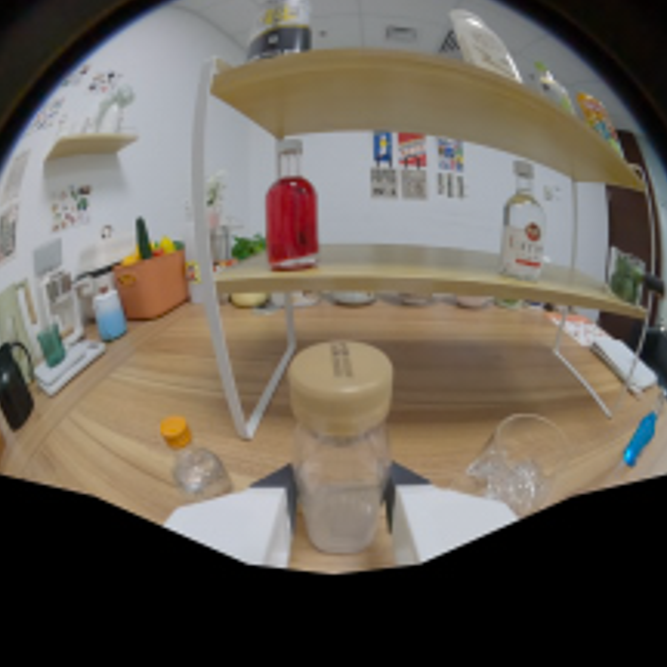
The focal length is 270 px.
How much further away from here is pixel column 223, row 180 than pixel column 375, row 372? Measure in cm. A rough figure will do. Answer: 105 cm
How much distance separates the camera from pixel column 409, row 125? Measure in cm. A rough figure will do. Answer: 24 cm
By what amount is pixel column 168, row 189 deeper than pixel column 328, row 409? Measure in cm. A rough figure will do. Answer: 86 cm
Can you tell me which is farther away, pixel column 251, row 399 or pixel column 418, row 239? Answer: pixel column 418, row 239
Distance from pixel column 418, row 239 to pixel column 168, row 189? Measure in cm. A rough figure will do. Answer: 167 cm
